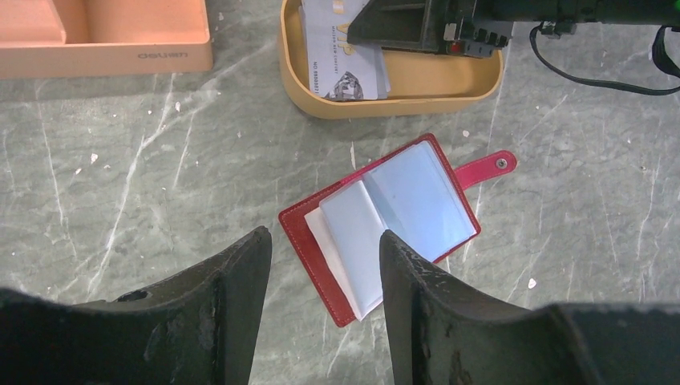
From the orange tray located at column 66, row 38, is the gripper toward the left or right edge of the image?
right
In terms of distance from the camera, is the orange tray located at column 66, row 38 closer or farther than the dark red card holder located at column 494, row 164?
closer
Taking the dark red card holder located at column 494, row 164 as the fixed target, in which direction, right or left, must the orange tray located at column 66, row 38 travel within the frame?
right
